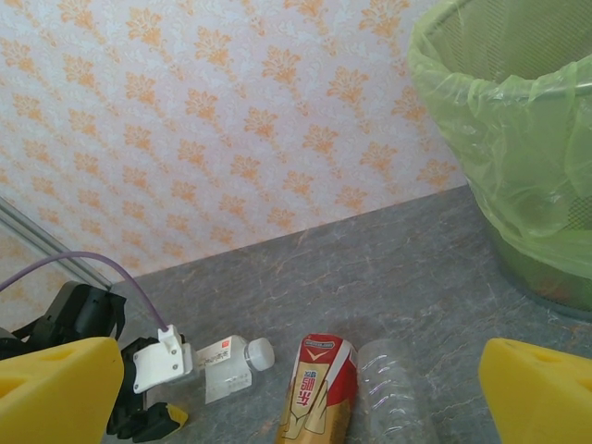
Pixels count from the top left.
1. In a top-bottom mirrored copy of this photo, which side shows the bottle at [398, 416], right or left?
Right
2. If a robot cleared objects in order of distance from the camera, nearest first, would the cap at [260, 351] be cleared before the bottle at [398, 416]?
No
3. If the box drawn around the bottle at [398, 416] is expanded until it covers the cap at [260, 351] too, which vertical edge of the box stays where it was, the left or right one?
Right
4. Suppose a cable pulls the bottle at [398, 416] and the cap at [260, 351] toward the lens at the same speed. Does the bottle at [398, 416] arrive first?
Yes
